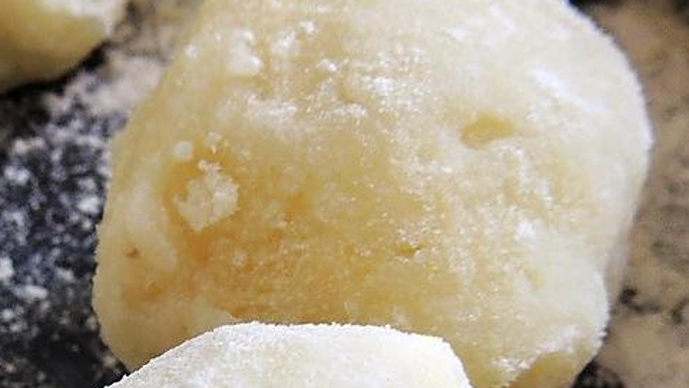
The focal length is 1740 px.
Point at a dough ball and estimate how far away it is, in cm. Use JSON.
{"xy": [384, 159], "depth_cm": 15.8}
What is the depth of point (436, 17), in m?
0.17
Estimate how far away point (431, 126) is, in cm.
16.0
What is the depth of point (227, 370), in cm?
14.3
